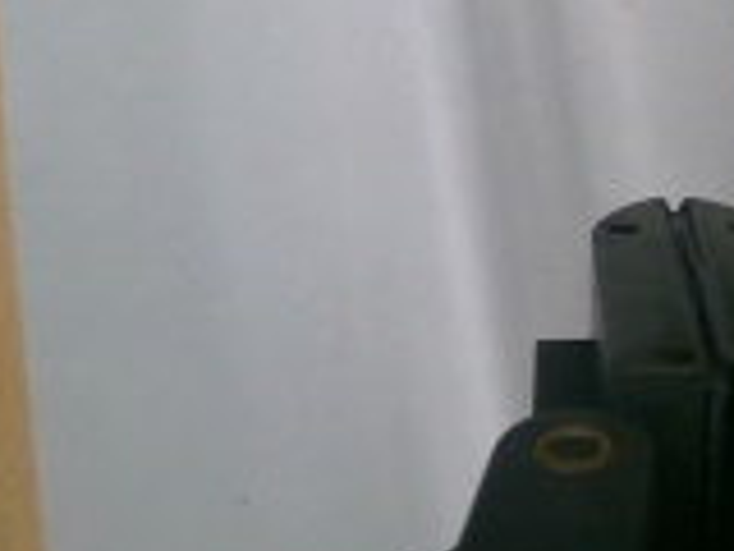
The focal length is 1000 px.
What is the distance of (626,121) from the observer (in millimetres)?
176

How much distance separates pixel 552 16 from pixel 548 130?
0.071 feet

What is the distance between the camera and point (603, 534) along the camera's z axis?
6.1 cm

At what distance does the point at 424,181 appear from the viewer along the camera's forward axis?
0.183 metres

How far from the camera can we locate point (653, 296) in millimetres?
84

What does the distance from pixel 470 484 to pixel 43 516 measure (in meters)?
0.076

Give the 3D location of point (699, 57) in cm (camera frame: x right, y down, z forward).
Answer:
(6.1, -4.0, 17.3)

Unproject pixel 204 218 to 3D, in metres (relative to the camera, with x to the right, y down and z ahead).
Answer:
(-0.028, -0.011, 0.192)

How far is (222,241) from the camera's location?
191 millimetres

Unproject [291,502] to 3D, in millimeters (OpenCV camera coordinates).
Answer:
(-12, 40, 186)

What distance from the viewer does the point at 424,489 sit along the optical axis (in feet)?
0.591

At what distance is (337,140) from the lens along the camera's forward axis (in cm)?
18.8

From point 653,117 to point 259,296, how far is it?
7.8 cm

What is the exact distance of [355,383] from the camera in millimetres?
184

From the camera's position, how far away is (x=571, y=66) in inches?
7.03

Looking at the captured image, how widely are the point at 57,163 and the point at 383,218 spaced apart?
6.1 cm

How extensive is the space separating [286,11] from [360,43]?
0.050 ft

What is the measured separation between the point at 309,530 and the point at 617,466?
125 mm
